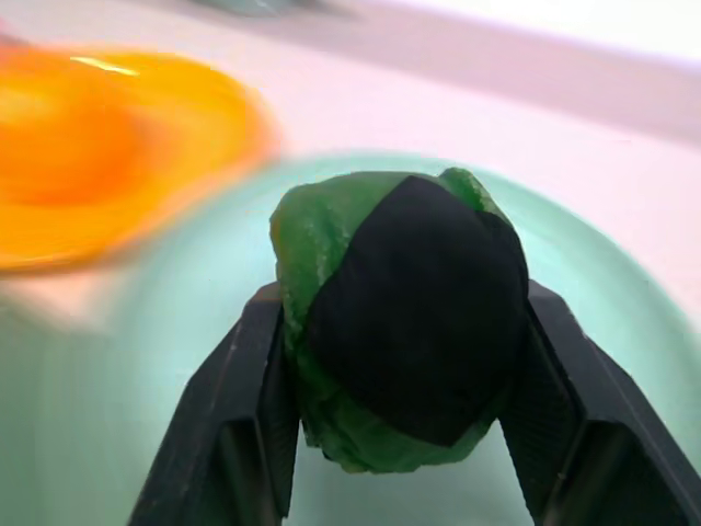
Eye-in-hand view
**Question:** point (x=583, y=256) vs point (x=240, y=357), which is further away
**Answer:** Point (x=583, y=256)

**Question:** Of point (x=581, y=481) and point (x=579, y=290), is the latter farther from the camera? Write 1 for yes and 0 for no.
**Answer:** 1

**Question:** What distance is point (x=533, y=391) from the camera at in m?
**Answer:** Approx. 0.067 metres

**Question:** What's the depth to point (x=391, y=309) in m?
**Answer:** Approx. 0.063 metres

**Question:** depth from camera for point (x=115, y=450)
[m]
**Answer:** Approx. 0.128 metres

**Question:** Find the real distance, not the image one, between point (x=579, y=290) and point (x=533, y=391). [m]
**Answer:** Approx. 0.143 metres

